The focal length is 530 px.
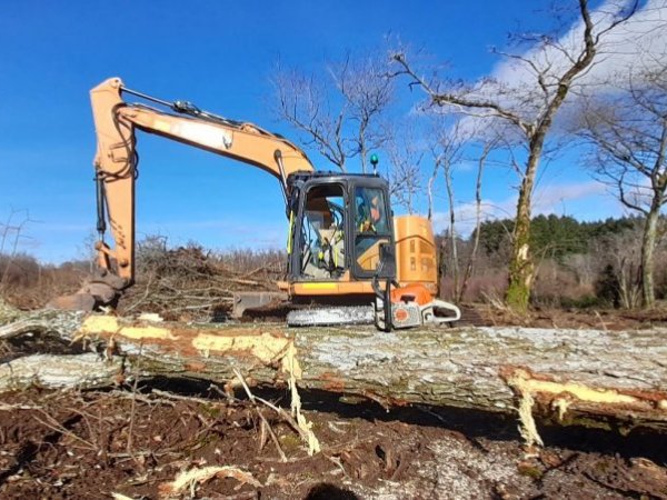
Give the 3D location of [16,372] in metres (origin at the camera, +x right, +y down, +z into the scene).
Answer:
(-2.59, 1.00, 4.16)

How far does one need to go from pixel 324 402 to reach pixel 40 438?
220cm

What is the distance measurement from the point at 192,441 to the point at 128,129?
15.3ft

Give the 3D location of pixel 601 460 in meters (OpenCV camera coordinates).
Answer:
(1.87, 1.47, 3.80)

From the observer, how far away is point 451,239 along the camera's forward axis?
20.6m

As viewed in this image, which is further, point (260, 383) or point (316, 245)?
point (316, 245)

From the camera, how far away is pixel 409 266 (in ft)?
19.3

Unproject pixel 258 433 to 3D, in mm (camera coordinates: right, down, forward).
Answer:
(-560, 1368, 3887)

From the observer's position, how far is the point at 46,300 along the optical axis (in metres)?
8.21

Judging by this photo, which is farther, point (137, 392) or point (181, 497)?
point (137, 392)

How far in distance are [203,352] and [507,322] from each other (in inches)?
233

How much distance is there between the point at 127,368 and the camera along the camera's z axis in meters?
4.24

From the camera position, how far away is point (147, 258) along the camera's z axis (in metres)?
9.52

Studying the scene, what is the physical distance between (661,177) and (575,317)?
19.6 ft

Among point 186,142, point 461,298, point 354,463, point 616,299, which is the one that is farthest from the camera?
point 616,299

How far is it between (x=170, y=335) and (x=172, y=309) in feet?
14.2

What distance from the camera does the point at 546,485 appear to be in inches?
135

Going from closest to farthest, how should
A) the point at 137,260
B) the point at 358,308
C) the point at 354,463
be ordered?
the point at 354,463 → the point at 358,308 → the point at 137,260

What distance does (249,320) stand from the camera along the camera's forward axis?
283 inches

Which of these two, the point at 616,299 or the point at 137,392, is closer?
the point at 137,392

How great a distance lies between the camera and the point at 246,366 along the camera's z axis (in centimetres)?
409

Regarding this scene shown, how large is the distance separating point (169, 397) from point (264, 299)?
3.30 m

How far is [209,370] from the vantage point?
4.13m
